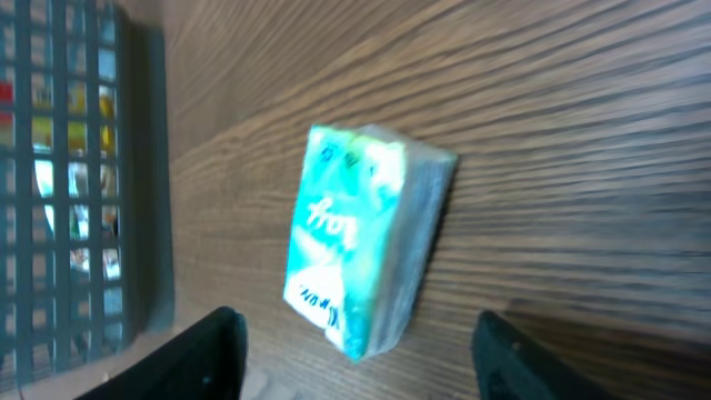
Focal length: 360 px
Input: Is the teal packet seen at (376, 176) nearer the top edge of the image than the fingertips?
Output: Yes.
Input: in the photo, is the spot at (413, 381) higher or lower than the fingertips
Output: Lower.
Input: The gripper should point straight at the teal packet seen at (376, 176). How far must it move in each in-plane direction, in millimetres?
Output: 7 mm to the right; 32 mm up.
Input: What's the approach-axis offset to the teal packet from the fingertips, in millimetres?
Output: 28 mm.
